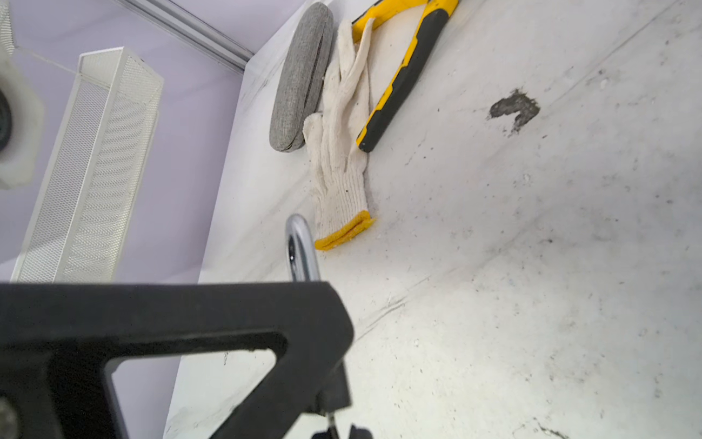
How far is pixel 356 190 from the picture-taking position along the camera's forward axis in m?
0.309

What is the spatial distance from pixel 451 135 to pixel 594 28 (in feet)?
0.295

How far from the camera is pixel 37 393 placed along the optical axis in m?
0.059

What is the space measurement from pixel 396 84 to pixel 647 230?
0.632 ft

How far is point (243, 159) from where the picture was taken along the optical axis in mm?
568

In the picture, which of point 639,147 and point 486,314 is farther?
point 486,314

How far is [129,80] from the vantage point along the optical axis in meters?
0.461

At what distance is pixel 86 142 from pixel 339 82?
1.305 feet

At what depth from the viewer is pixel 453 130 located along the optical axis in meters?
0.256

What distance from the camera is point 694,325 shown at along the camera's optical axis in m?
0.139

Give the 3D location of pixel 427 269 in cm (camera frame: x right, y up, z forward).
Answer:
(5.0, -3.1, 24.0)

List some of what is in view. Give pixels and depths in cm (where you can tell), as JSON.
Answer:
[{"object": "thin silver key", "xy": [332, 420]}, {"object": "shackle", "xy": [300, 247], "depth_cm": 9.9}, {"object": "white glove", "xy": [342, 152], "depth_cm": 33.2}, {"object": "grey case", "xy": [302, 79], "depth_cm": 40.2}]

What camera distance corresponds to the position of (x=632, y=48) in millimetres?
185

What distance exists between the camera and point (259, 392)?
0.070m

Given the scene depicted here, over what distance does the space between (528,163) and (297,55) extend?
29.3 cm

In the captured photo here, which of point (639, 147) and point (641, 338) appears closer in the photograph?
point (641, 338)

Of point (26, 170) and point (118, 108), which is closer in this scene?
point (26, 170)

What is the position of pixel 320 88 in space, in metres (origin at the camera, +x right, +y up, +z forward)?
(-0.035, 0.137, 0.417)
